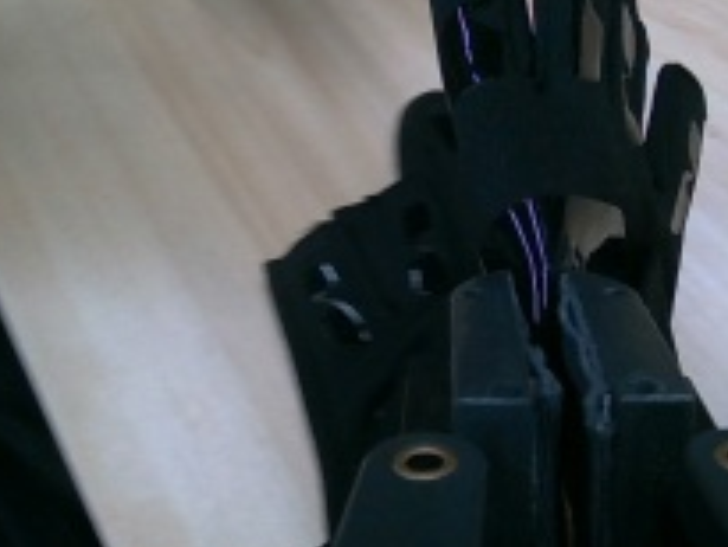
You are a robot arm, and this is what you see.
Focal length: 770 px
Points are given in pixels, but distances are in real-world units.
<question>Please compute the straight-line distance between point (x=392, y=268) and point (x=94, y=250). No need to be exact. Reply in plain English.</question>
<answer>Somewhere around 109 mm.</answer>
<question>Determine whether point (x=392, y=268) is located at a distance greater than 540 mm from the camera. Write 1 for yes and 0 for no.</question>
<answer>0</answer>
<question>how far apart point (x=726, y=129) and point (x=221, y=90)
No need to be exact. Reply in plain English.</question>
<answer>Looks like 186 mm.</answer>
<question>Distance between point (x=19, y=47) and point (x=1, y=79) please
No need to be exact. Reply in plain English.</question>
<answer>Somewhere around 17 mm.</answer>
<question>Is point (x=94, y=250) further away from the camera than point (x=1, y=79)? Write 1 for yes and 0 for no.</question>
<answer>0</answer>
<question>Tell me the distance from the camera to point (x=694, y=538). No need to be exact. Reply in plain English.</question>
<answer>65 mm or so.</answer>
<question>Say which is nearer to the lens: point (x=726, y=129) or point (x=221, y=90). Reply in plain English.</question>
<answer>I'd say point (x=726, y=129).</answer>
